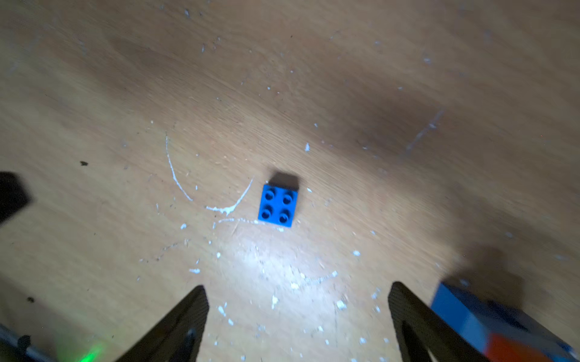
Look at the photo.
- the small dark blue lego brick at column 278, row 199 left-right relation to gripper: left
- jaw tips to the small dark blue lego brick at column 278, row 199 forward along the approach axis: 89 mm
